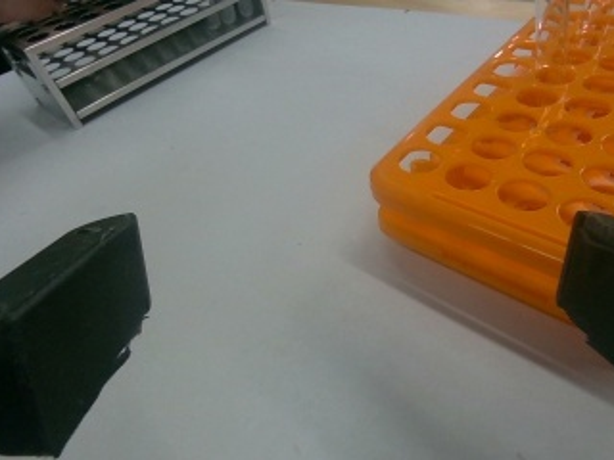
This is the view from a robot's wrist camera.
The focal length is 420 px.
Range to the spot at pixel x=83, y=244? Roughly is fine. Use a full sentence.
From the viewpoint of this photo, the spot at pixel x=83, y=244 is 3 in away.
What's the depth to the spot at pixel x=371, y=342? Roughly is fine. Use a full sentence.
Relative to the camera, the spot at pixel x=371, y=342 sits at a depth of 7 in.
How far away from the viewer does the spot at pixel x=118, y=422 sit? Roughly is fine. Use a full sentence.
The spot at pixel x=118, y=422 sits 7 in from the camera.
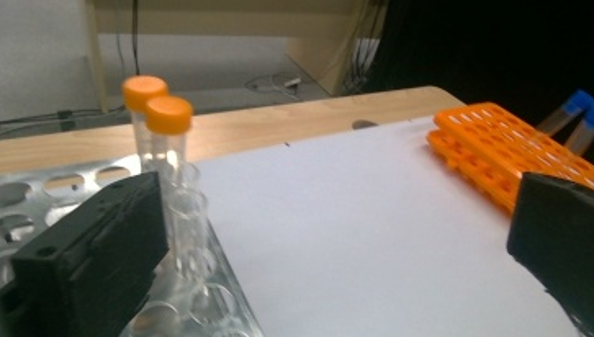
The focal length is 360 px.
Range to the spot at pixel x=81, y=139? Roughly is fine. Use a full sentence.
From the viewpoint of this photo, the spot at pixel x=81, y=139 is 14 in away.
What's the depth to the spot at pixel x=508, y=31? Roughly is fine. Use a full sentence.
Relative to the camera, the spot at pixel x=508, y=31 sits at a depth of 44 in.
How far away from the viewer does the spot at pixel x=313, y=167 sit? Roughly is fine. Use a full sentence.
The spot at pixel x=313, y=167 sits 14 in from the camera.
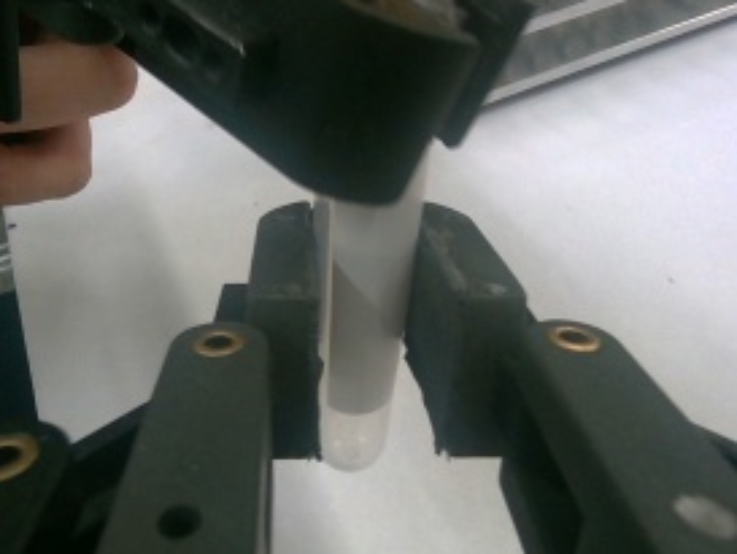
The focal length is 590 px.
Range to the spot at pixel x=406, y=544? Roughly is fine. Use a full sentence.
From the viewpoint of this photo, the spot at pixel x=406, y=544 is 6 in away.
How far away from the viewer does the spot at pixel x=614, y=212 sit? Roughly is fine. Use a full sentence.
The spot at pixel x=614, y=212 sits 9 in from the camera.
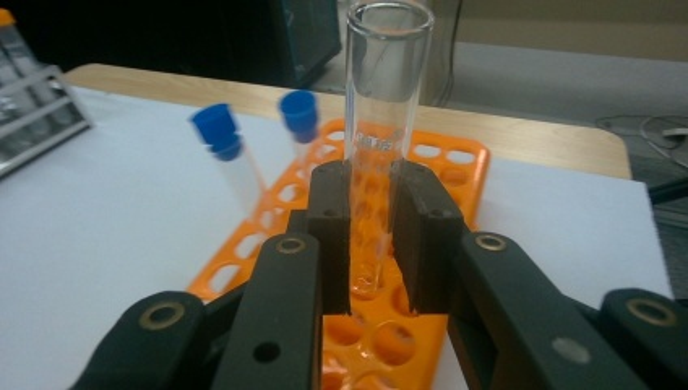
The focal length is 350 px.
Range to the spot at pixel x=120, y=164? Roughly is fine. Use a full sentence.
From the viewpoint of this photo, the spot at pixel x=120, y=164 is 14 in away.
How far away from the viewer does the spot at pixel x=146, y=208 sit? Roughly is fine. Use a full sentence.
The spot at pixel x=146, y=208 sits 12 in from the camera.
